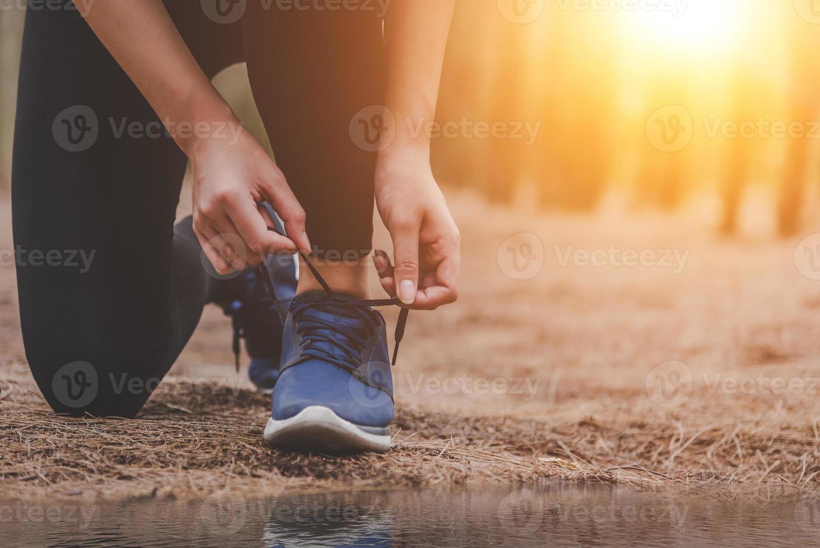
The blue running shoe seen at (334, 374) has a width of 0.092 m.
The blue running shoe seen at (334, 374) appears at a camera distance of 0.801 m.
